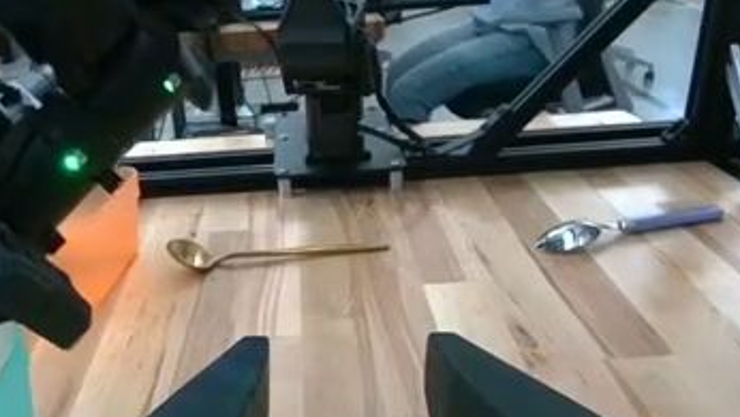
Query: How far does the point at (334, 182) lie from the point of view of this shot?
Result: 0.668 meters.
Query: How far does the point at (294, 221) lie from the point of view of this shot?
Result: 0.605 meters.
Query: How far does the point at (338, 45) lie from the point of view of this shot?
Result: 0.612 meters.
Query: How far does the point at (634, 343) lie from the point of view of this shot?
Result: 0.433 meters.
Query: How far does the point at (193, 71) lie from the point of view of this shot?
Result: 0.342 meters.
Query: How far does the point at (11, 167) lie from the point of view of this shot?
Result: 0.289 meters.
